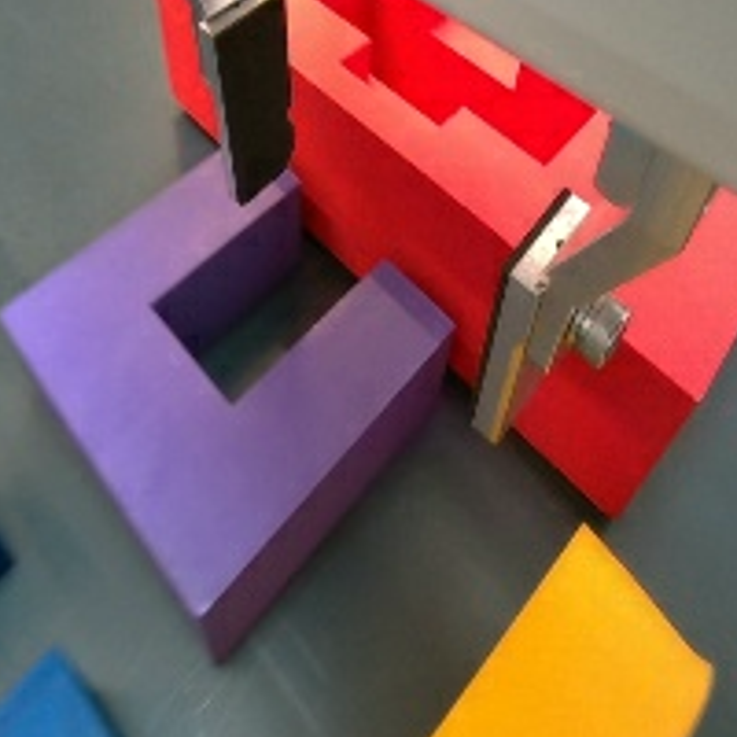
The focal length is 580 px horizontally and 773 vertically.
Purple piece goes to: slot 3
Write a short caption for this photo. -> Robot gripper above colourful blocks on a grey surface
From this vantage point, how far off is the purple block at (x=226, y=407)? No need to be exact. Reply in plain English. -> Roughly 6 inches from the viewpoint.
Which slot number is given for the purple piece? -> The purple piece goes to slot 3.
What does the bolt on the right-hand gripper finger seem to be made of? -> It seems to be made of shiny metal.
please estimate depth for the spot at (x=484, y=200)
No need to be exact. Reply in plain English. -> It's about 7 inches away.
Find the distance between the spot at (x=204, y=639) and the camera. No need to be exact. Reply in plain English. -> The camera is 6 inches from the spot at (x=204, y=639).
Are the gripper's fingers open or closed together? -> Open, with a gap between them
